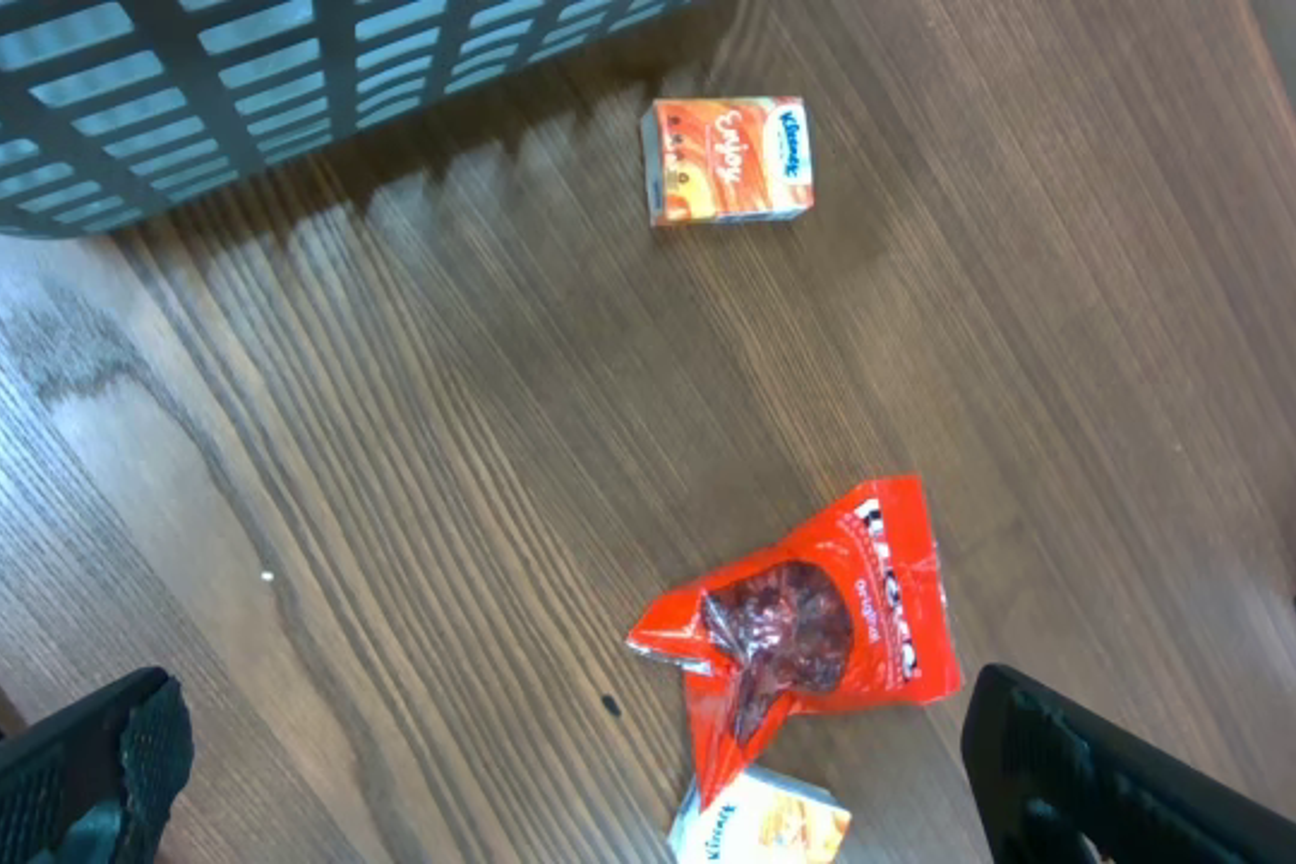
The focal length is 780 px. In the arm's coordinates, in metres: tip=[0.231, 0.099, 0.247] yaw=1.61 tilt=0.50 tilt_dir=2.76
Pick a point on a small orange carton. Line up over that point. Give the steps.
Small orange carton: at (728, 145)
Going straight down, the gripper lands at: (444, 508)
Error right in the image ≈ 0.122 m
Error up in the image ≈ 0.165 m
Image right, in the arm's axes = (cos(yaw), sin(yaw)) = (cos(1.61), sin(1.61)) = (-0.039, 0.999)
Image up, in the arm's axes = (-sin(yaw), cos(yaw)) = (-0.999, -0.039)
Move = error right × image right + error up × image up = 0.122 × (-0.039, 0.999) + 0.165 × (-0.999, -0.039) = (-0.170, 0.115) m
Target = tip + move = (0.231, 0.099) + (-0.170, 0.115) = (0.061, 0.214) m
Length of the move = √((-0.170)² + 0.115²) = 0.205 m
Lined up already (within 0.02 m)? 0.205 ≥ 0.02, so no
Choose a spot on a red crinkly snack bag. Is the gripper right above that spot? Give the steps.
Red crinkly snack bag: at (807, 632)
Going straight down, the gripper lands at: (444, 508)
Error right in the image ≈ 0.156 m
Error up in the image ≈ -0.051 m
Image right, in the arm's axes = (cos(yaw), sin(yaw)) = (cos(1.61), sin(1.61)) = (-0.039, 0.999)
Image up, in the arm's axes = (-sin(yaw), cos(yaw)) = (-0.999, -0.039)
Move = error right × image right + error up × image up = 0.156 × (-0.039, 0.999) + (-0.051) × (-0.999, -0.039) = (0.045, 0.158) m
Target = tip + move = (0.231, 0.099) + (0.045, 0.158) = (0.276, 0.257) m
Length of the move = √(0.045² + 0.158²) = 0.164 m
Lined up (within 0.02 m)? 0.164 ≥ 0.02, so no
